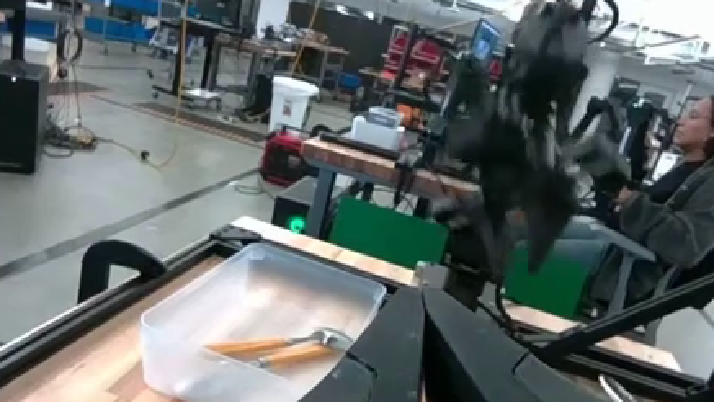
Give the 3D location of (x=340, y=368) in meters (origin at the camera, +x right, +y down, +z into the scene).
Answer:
(-0.002, 0.022, 0.070)

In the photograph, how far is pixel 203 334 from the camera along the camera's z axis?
58.5 centimetres

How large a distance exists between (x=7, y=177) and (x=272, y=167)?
5.485 ft

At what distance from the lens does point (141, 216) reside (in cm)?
303.6

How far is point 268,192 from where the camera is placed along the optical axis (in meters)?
3.953

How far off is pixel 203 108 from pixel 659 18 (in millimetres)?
4434

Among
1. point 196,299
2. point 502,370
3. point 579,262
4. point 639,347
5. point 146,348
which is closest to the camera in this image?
point 502,370

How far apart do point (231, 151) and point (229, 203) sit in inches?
53.20

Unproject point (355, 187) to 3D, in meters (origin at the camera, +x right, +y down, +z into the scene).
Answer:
(-0.005, -0.050, 1.963)

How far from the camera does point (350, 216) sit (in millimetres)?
1718

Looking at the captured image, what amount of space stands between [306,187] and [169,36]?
4038mm

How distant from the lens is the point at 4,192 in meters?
2.934

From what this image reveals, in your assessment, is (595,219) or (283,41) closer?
(595,219)

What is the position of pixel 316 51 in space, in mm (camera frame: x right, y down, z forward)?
(-405, -1490, 5362)

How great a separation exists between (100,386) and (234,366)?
128 mm

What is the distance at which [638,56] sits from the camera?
4706 mm

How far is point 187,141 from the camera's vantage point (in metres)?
4.739

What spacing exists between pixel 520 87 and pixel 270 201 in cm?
340.0

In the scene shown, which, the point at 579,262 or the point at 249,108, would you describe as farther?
the point at 249,108

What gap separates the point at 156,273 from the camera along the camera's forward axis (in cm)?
64.8

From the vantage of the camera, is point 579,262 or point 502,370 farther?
point 579,262

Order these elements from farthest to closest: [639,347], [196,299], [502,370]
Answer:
[639,347] > [196,299] > [502,370]

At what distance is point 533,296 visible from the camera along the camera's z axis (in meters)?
1.626
